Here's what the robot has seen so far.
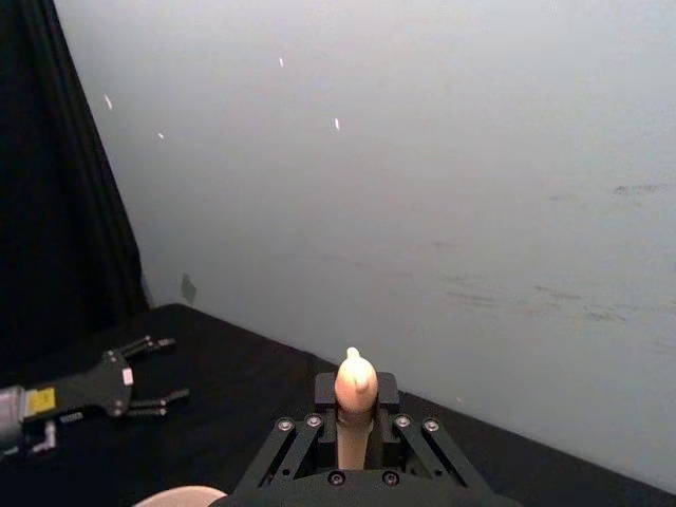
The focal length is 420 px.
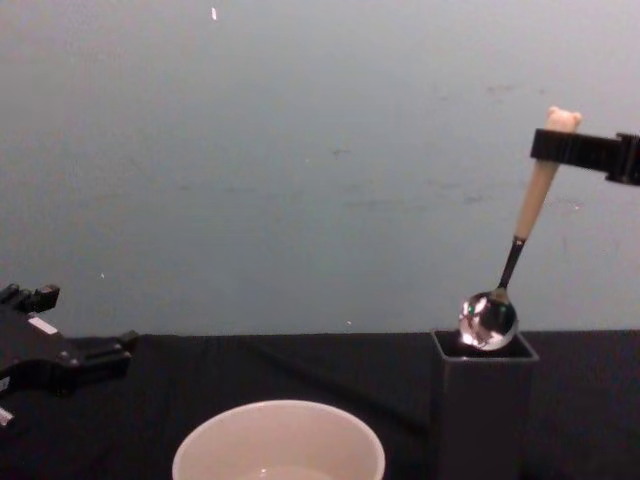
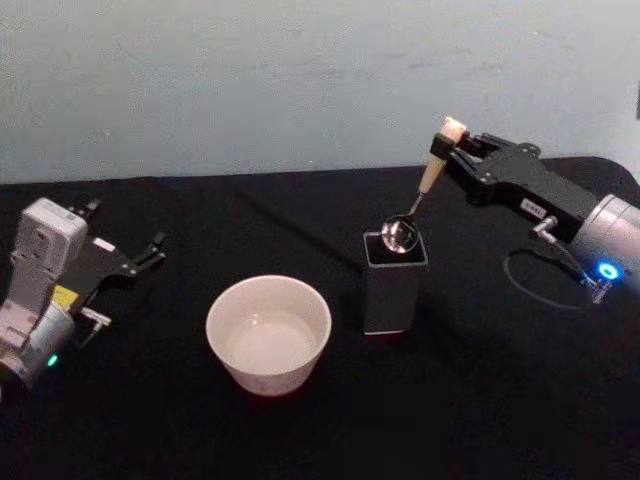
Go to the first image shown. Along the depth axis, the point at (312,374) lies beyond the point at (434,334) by 4 inches.
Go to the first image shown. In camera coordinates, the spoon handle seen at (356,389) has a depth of 6 inches.
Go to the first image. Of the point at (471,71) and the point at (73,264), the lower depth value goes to the point at (471,71).
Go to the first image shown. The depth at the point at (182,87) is 27 inches.
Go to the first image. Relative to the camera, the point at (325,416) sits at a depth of 6 inches.
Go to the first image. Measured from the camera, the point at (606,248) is 14 inches away.
